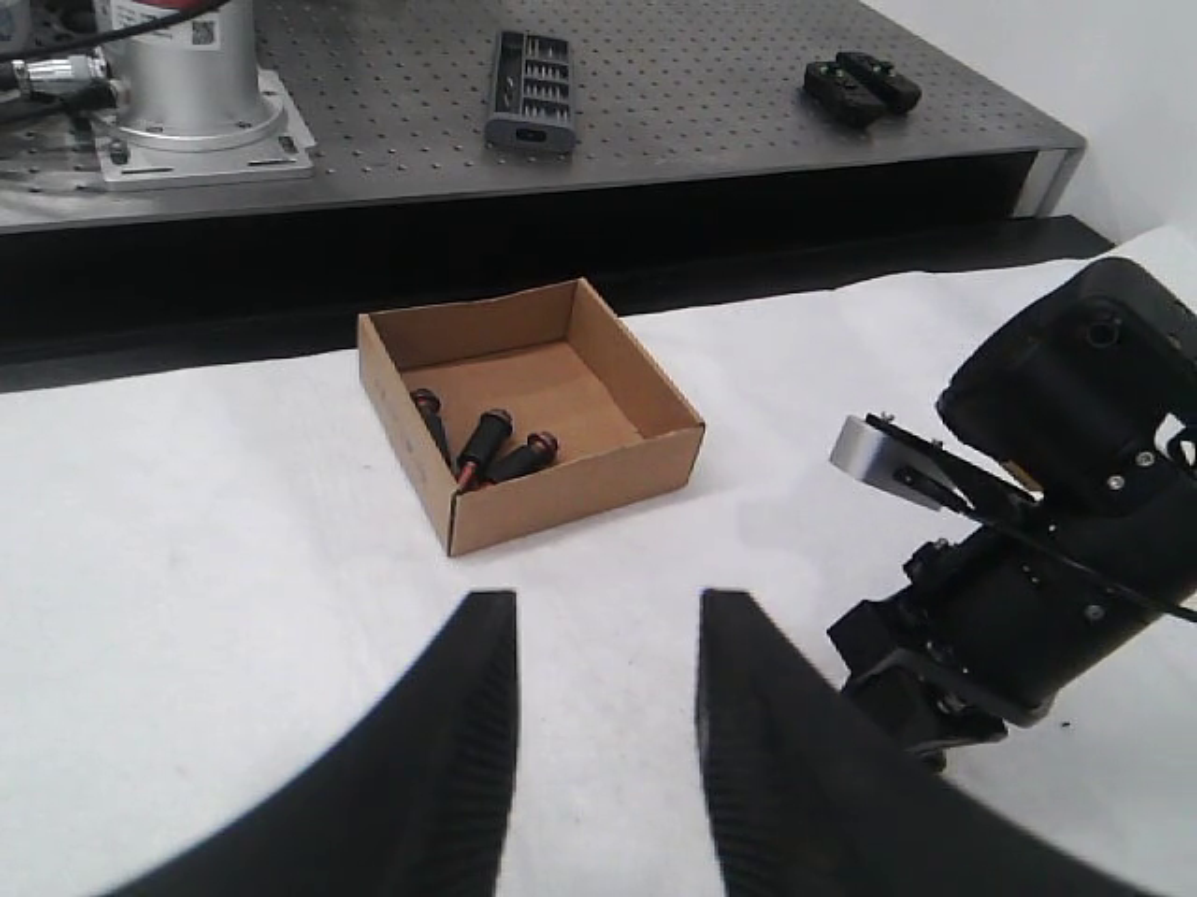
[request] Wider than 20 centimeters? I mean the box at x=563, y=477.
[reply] No.
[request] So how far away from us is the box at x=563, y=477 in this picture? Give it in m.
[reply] It's roughly 0.467 meters from the lens.
